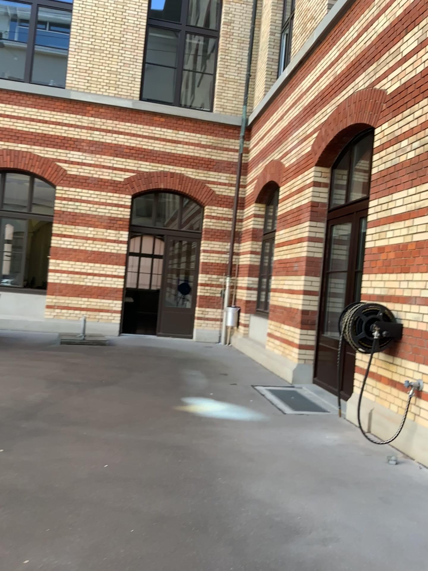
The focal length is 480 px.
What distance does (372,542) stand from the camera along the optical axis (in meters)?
2.59

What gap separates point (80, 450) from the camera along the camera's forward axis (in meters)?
3.64

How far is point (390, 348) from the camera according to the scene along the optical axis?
4.53 m

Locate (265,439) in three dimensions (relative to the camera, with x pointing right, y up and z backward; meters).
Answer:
(0.44, -1.36, -4.18)

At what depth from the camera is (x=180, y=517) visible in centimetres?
273

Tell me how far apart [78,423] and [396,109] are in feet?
14.0

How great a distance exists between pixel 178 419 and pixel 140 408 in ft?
1.57

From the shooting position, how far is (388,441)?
13.9 ft

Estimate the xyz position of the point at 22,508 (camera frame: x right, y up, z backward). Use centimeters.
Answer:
(-110, -128, -272)

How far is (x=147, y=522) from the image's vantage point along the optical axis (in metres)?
2.65

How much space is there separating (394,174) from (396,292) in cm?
115

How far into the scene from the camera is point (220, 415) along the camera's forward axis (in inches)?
192

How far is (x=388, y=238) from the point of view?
183 inches

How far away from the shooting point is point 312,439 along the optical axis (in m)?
4.25

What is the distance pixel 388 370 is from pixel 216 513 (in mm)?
2434

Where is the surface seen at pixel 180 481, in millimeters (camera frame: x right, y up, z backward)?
(-230, -1323, -3195)

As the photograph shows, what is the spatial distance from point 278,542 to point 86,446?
5.91 feet
